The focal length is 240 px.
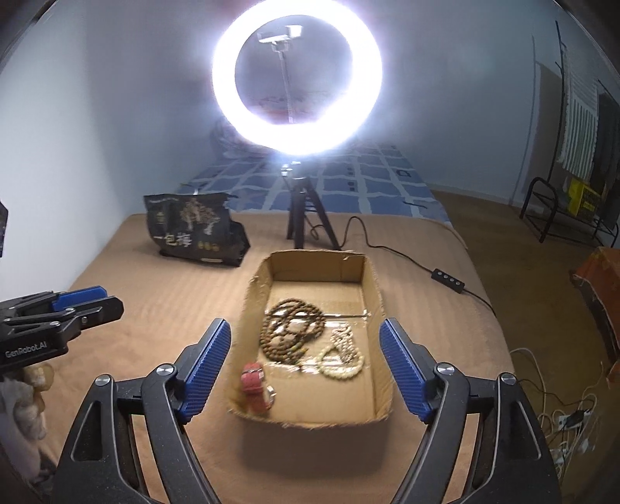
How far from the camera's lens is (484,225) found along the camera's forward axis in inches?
46.22

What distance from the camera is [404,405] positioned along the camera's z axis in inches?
9.25

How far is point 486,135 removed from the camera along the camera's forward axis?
3.833ft

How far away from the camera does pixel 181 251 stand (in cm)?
46.3

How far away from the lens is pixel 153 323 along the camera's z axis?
13.54 inches

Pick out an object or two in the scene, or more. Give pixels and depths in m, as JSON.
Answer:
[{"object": "box", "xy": [372, 279], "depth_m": 0.336}]

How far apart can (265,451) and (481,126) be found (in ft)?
6.43

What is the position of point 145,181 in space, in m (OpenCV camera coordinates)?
(-0.569, -0.273, 0.685)

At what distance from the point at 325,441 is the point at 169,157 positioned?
101.2cm

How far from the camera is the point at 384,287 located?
39.8 cm

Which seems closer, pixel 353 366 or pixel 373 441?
pixel 373 441

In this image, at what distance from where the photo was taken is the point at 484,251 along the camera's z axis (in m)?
0.98

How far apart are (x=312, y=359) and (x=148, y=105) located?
0.93 metres

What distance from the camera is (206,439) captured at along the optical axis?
8.18 inches

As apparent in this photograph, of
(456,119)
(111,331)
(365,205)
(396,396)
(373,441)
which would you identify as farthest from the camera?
(456,119)

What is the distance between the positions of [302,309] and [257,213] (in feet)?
1.15

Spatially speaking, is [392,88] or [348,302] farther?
[392,88]

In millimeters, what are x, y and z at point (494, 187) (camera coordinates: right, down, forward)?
(1508, -561, 1391)
